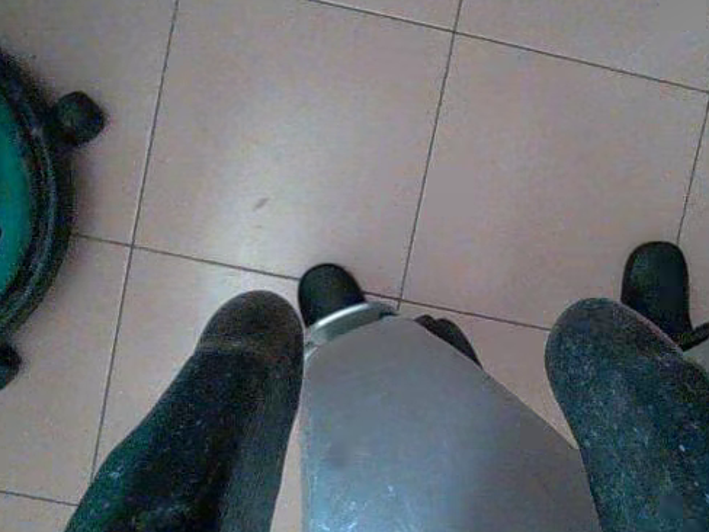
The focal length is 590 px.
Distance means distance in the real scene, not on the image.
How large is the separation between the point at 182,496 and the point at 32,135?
1.904 feet

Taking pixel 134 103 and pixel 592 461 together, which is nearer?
pixel 592 461

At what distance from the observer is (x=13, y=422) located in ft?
2.042

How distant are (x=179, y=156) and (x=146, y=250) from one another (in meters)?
0.104

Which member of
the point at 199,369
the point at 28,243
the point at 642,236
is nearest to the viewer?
the point at 199,369

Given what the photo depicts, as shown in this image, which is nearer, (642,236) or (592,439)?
(592,439)

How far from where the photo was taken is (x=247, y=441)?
65mm

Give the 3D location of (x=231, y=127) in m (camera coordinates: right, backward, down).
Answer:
(-0.125, -0.614, -0.141)

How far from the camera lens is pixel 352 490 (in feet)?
0.429

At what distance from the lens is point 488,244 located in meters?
0.625

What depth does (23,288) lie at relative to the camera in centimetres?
55.7

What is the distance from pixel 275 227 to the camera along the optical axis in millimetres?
624

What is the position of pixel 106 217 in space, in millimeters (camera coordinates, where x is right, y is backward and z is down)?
(-254, -616, -49)

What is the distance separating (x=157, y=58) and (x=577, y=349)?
0.611 meters

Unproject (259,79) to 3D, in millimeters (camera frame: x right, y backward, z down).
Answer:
(-97, -611, -190)

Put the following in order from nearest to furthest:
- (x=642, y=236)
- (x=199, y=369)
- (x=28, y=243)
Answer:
(x=199, y=369) → (x=28, y=243) → (x=642, y=236)

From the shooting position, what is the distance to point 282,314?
0.094m

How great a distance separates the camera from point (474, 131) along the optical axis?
0.619m

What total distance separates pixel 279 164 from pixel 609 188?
0.354 m

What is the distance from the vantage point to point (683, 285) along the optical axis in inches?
23.77

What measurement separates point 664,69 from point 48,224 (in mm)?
640

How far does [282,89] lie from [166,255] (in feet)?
0.687

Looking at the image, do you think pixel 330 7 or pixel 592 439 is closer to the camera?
pixel 592 439
